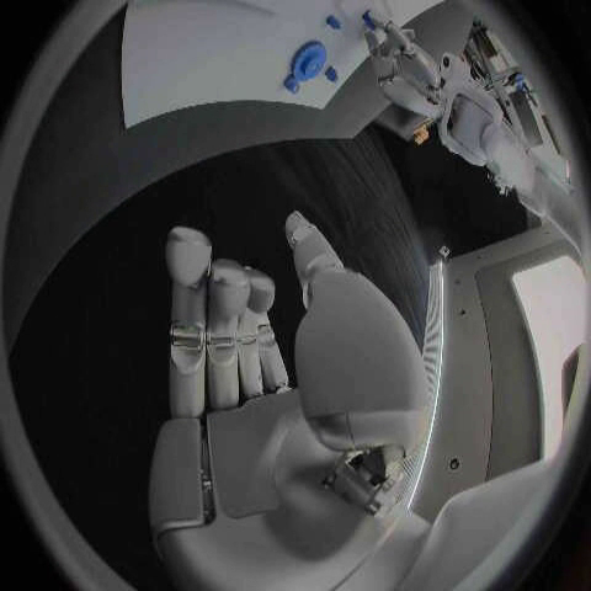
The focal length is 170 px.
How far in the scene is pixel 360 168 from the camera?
50.78 inches

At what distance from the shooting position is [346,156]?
1176mm

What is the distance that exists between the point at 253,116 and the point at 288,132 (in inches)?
5.57

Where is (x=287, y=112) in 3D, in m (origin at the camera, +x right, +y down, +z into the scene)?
(-0.007, -0.294, 0.258)

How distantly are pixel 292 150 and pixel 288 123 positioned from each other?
666 mm

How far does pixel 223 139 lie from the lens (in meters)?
0.224

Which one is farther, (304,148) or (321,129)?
(304,148)

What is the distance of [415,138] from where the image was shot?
4.190 feet

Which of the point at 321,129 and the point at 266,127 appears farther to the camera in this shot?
the point at 321,129

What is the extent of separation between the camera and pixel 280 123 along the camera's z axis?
280mm

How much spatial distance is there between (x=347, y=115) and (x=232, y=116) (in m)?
0.406

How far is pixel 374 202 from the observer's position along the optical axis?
4.498 feet

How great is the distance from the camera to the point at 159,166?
0.169 metres

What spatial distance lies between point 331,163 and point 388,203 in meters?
0.968

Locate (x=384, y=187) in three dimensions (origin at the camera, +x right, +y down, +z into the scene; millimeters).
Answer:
(1072, -981, 1577)

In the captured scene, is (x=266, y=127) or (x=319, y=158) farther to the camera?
(x=319, y=158)

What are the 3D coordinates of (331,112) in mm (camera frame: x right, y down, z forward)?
(110, -394, 338)

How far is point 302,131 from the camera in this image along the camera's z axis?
0.355 m

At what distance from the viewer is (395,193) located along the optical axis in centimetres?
178.7

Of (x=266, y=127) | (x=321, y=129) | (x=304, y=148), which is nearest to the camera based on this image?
(x=266, y=127)

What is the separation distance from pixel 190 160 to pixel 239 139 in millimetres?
99

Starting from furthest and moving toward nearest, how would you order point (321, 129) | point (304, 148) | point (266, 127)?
point (304, 148) → point (321, 129) → point (266, 127)
